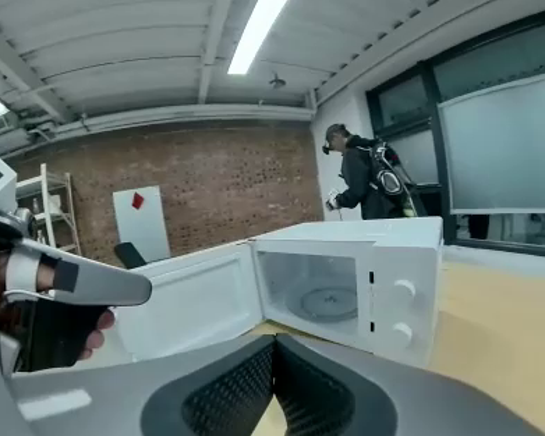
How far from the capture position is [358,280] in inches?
14.22

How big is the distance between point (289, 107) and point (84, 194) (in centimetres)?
318.2

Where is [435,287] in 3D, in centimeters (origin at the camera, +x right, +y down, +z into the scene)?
(23.0, 9.4, 24.0)

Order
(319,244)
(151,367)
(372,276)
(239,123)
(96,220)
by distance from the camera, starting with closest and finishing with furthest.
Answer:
1. (151,367)
2. (372,276)
3. (319,244)
4. (96,220)
5. (239,123)

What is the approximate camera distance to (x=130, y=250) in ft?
6.022

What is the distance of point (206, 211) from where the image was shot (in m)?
2.927

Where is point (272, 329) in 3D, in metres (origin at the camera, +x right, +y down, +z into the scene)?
(-0.001, 0.302, 0.524)

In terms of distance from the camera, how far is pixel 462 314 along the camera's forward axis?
15.52 inches

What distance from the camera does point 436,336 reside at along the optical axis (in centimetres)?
35.6

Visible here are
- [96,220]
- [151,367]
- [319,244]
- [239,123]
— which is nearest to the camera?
[151,367]

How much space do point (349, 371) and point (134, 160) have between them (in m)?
3.263

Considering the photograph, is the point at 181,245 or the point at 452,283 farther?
the point at 181,245

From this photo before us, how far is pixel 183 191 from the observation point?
2.808 metres

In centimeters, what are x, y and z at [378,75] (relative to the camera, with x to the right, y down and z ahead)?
(132.0, -183.3, 226.4)

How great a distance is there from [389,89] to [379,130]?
1.867 feet

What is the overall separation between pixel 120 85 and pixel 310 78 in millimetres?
2507

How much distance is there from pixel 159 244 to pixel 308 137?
286.6cm

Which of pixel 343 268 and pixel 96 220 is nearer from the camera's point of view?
pixel 343 268

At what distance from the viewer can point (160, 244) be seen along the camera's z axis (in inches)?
93.80

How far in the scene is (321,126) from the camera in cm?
332.0

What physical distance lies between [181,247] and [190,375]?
9.854 feet

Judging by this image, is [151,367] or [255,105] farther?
[255,105]

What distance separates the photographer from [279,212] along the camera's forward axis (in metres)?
3.326
